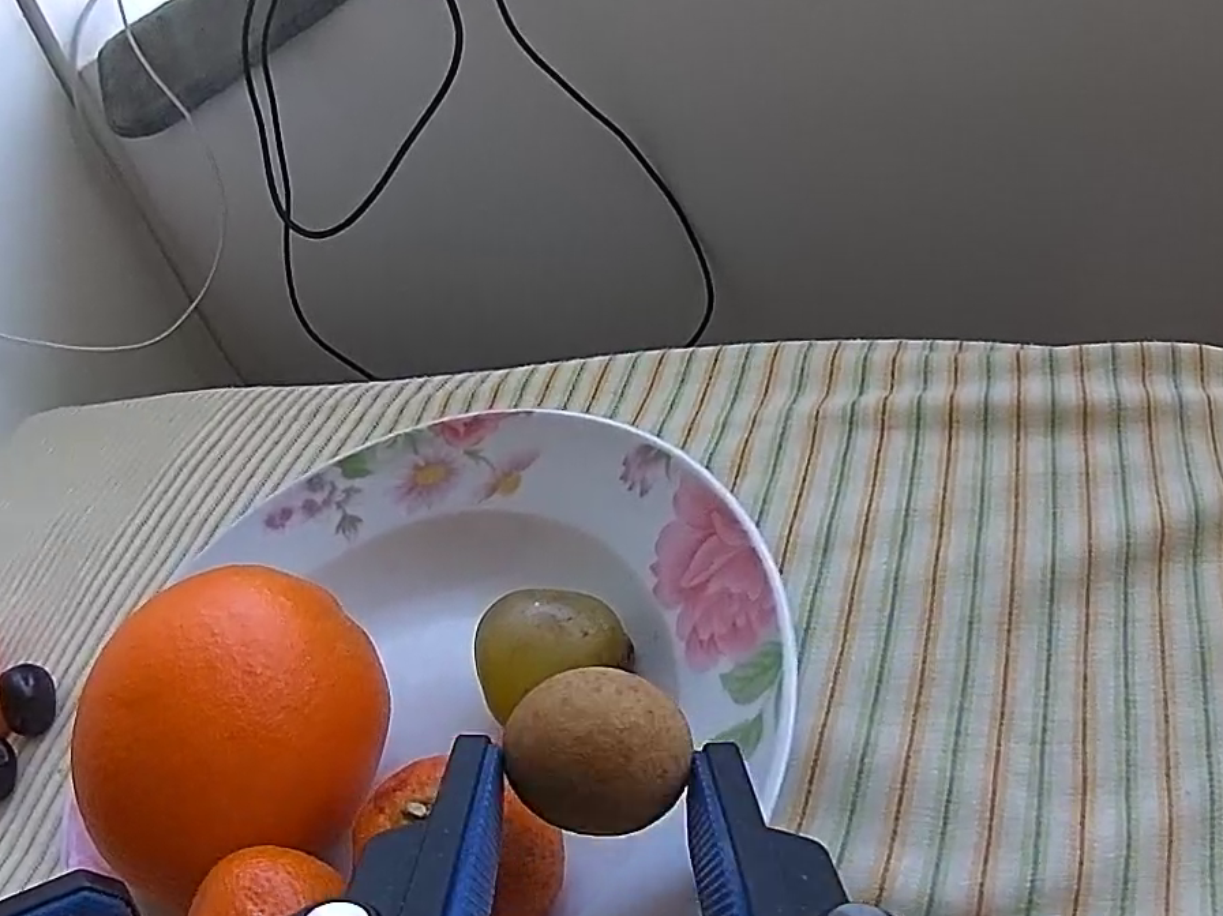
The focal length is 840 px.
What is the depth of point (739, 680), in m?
0.150
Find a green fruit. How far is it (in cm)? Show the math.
Pixel: (548, 641)
Opposite edges: (476, 670), (614, 611)
Span in the image = √((614 - 476)² + (670 - 611)²) = 150 px
Actual span ≈ 3.1 cm
Depth = focal length × actual span / span in the image = 840 × 3.1 / 150 = 17.4 cm
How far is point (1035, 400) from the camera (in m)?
0.202
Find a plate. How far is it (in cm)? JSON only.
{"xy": [726, 566], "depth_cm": 16.7}
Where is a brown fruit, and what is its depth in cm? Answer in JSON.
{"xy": [599, 750], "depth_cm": 11.1}
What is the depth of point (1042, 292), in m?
0.380
